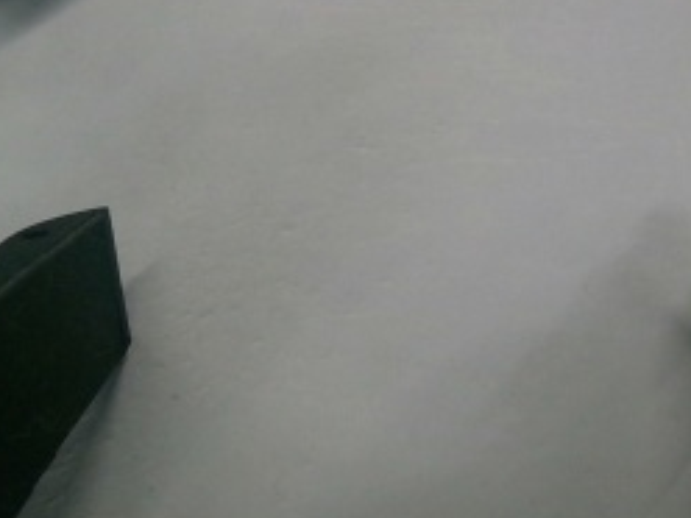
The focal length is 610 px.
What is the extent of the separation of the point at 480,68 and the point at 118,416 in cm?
9.0

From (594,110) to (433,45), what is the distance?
0.03 meters

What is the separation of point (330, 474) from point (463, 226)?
0.05 m

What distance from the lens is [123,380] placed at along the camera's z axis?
9.6 cm

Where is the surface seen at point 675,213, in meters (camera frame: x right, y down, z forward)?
(0.059, -0.008, 0.105)

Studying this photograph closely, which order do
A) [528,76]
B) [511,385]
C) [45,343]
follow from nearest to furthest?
[45,343], [511,385], [528,76]

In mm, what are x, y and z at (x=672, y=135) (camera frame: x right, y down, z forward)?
(62, -24, 111)

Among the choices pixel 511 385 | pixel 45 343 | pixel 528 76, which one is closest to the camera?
pixel 45 343

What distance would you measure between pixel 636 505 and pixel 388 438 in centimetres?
3.8

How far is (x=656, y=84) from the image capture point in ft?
0.38

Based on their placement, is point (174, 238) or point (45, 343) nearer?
point (45, 343)

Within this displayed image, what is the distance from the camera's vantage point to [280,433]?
0.09m

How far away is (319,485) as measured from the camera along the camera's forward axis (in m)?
0.09

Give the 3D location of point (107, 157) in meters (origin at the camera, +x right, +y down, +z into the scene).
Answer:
(-0.043, -0.019, 0.112)

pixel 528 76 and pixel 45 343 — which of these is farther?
pixel 528 76

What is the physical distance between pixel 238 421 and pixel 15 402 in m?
0.03

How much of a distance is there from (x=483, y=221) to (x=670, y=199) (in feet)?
0.11

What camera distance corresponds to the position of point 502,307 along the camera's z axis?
0.10 metres

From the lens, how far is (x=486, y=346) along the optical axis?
96 mm

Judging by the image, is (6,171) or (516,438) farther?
(6,171)

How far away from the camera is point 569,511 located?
0.284ft

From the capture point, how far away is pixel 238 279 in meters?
0.10

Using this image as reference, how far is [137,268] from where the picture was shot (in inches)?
4.08
